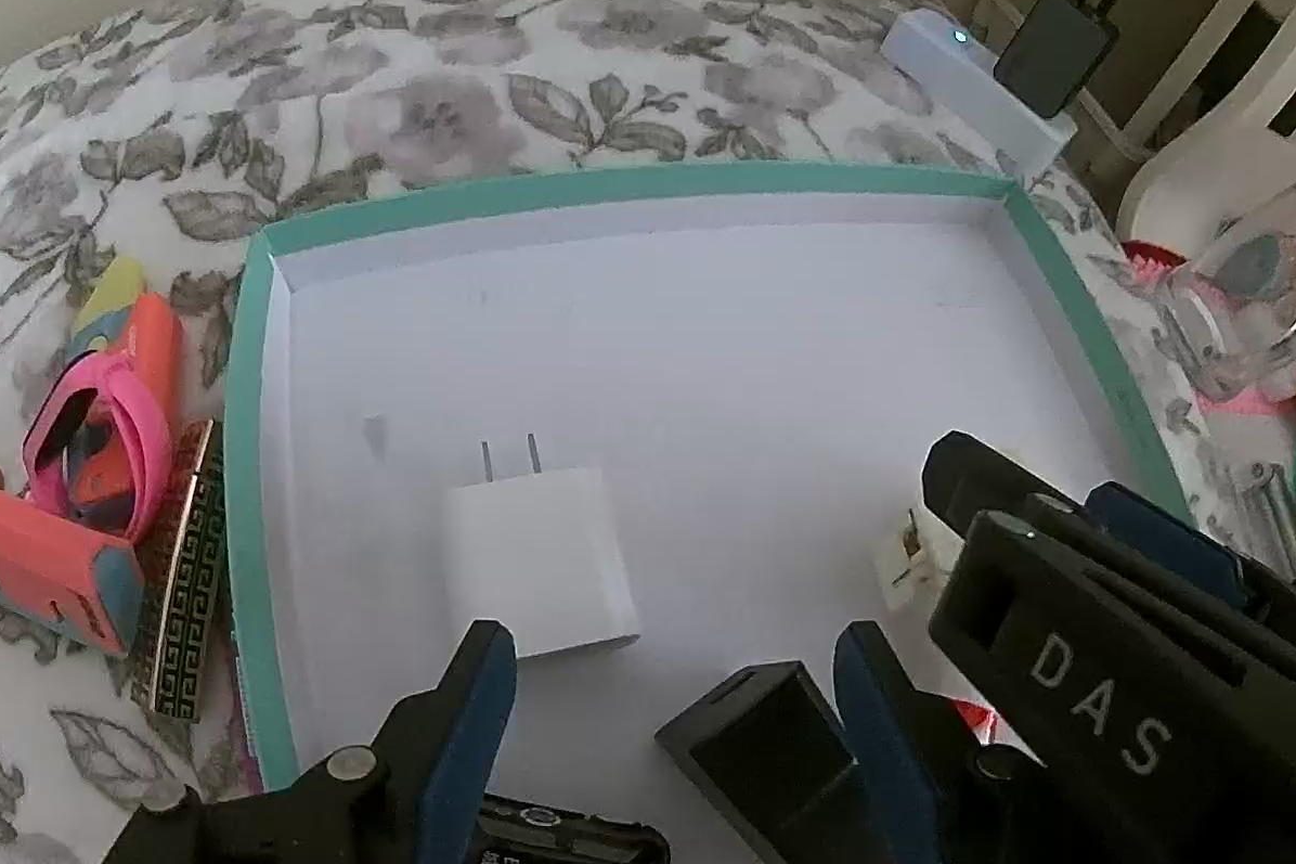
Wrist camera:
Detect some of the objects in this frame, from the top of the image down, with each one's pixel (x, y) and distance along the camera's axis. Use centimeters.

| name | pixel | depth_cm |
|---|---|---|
| white power strip | [956, 69] | 29.5 |
| white power adapter | [538, 554] | 14.9 |
| white power adapter | [922, 554] | 17.3 |

